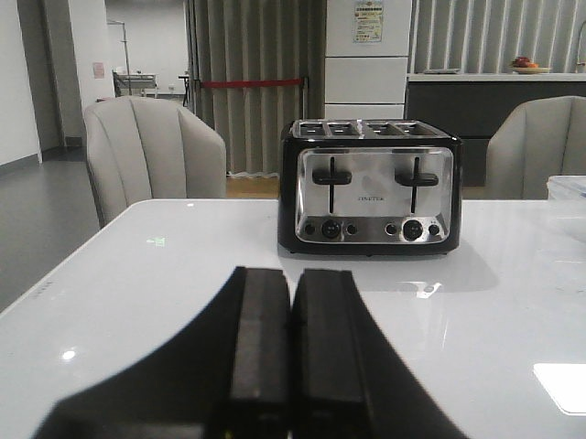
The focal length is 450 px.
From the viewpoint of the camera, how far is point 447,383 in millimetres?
395

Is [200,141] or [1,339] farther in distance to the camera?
[200,141]

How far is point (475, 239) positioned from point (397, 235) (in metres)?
0.174

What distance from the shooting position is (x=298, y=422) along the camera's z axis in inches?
2.78

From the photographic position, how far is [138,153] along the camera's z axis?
1554 mm

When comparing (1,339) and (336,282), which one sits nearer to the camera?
(336,282)

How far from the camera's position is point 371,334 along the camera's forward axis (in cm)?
8.9

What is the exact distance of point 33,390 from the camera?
1.270 ft

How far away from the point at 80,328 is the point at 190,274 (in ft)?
0.510

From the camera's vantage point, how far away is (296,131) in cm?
68.9

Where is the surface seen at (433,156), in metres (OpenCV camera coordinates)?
(0.189, -0.057, 0.608)

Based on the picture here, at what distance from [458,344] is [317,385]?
42.6 centimetres

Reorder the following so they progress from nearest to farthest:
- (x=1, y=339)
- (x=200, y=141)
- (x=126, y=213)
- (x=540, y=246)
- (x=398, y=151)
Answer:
(x=1, y=339) < (x=398, y=151) < (x=540, y=246) < (x=126, y=213) < (x=200, y=141)

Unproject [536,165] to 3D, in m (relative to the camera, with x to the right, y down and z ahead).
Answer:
(0.885, -0.125, 1.653)

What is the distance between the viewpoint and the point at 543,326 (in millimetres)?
482

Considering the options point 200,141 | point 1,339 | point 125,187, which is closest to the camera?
point 1,339

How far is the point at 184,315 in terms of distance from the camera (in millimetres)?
502

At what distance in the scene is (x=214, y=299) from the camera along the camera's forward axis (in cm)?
9.9

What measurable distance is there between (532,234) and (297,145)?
434 millimetres

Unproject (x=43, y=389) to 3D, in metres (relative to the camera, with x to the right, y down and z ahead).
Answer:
(-0.216, 0.164, 0.390)

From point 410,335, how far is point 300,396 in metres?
0.424

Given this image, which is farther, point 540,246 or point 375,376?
point 540,246

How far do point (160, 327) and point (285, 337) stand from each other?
43.0 centimetres
